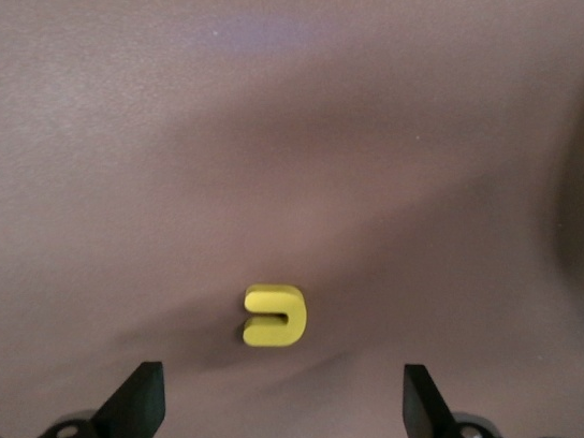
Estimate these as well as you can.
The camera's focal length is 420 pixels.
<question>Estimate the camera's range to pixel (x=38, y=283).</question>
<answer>16.1 cm</answer>
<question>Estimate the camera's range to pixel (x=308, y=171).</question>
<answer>15.6 cm</answer>
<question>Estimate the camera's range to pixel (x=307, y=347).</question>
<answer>17.5 cm</answer>
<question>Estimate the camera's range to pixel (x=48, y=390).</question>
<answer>17.2 cm</answer>
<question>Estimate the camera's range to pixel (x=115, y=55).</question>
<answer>14.2 cm</answer>
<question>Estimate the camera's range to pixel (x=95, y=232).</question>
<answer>15.7 cm</answer>
